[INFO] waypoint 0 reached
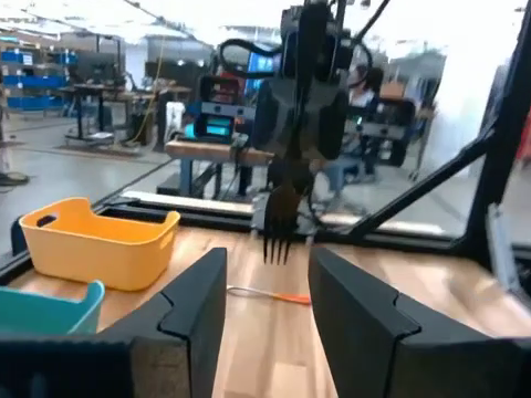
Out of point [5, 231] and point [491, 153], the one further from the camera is point [5, 231].
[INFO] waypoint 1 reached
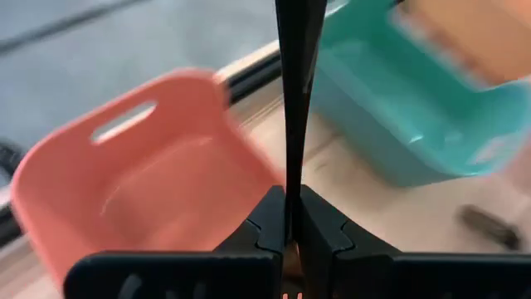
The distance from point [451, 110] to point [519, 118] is 6.8 cm.
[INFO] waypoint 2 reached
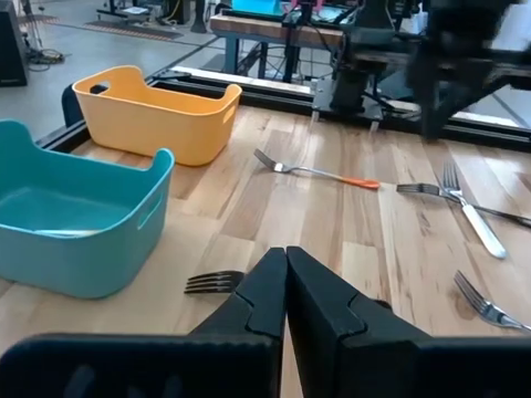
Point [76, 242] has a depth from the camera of 22.6 cm.
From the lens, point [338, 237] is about 37.9 cm away.
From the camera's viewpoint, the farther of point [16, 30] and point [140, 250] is point [16, 30].
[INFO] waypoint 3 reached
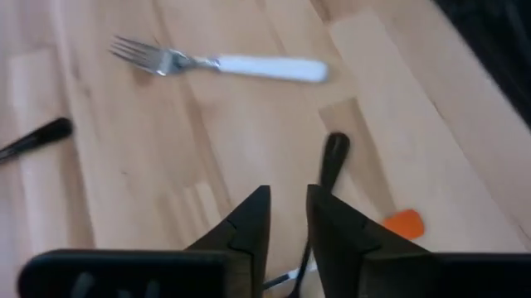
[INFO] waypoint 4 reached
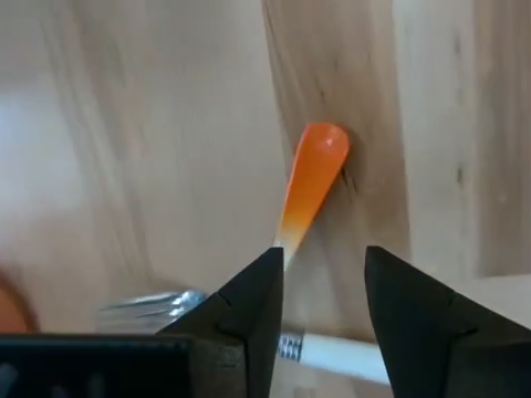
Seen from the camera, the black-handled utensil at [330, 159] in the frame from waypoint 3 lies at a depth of 18.3 cm.
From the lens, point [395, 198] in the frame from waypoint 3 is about 17.7 cm away.
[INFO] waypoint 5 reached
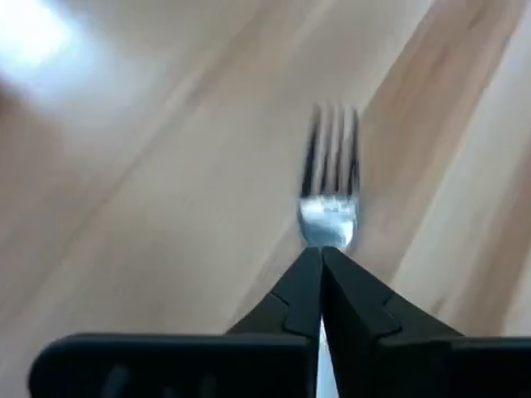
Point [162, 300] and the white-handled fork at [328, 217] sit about 6.7 cm from each other.
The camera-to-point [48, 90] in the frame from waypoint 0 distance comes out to 502.3 cm.
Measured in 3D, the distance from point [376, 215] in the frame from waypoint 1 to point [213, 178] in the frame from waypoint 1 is 15.1 cm.
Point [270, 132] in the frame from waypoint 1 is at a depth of 26.6 cm.
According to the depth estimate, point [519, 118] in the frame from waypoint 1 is 22.7 cm from the camera.
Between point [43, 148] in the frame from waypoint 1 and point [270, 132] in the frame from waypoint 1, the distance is 17.4 cm.
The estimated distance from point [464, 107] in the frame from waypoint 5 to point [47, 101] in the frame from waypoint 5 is 18.1 cm.
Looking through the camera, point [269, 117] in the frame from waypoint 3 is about 19.8 cm away.
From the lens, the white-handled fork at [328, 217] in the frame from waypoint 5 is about 13.6 cm away.
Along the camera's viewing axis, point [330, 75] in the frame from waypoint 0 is 31.9 cm out.
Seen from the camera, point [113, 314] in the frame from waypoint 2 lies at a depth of 26.8 cm.
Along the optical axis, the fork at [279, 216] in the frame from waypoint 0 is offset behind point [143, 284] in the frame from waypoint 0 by 21.6 cm.
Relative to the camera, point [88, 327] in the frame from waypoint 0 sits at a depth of 30.4 cm.
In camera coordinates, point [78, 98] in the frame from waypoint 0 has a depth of 507.4 cm.
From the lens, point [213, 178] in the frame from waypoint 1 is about 23.5 cm away.
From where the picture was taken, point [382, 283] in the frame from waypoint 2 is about 32.9 cm away.
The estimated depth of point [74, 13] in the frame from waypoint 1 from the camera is 111.2 cm.
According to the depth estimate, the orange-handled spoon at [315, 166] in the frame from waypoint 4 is 11.6 cm from the camera.
